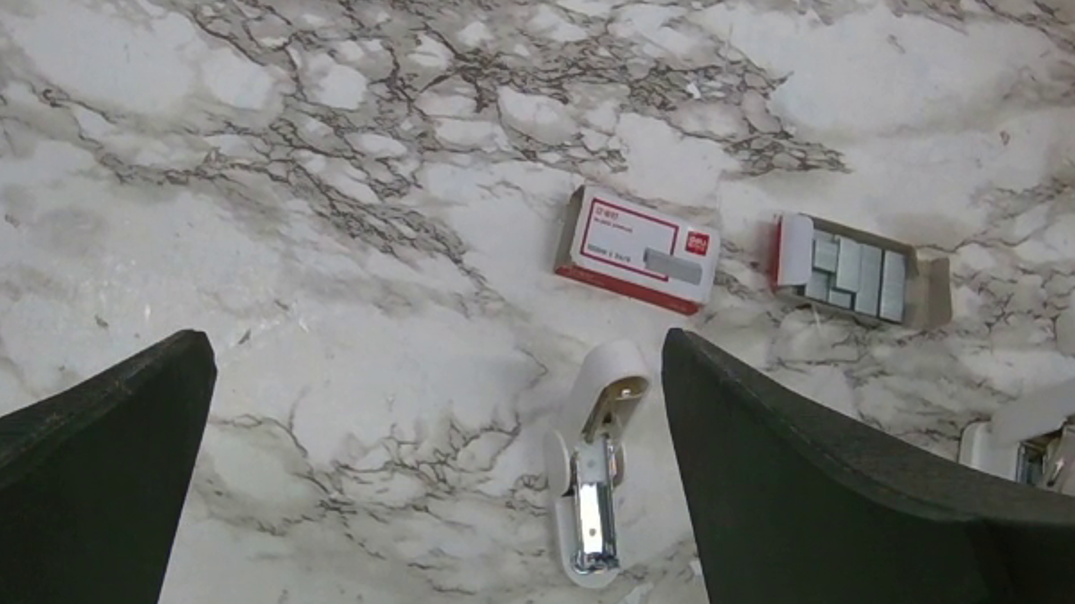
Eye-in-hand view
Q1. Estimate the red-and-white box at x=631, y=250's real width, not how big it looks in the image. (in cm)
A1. 4.1 centimeters

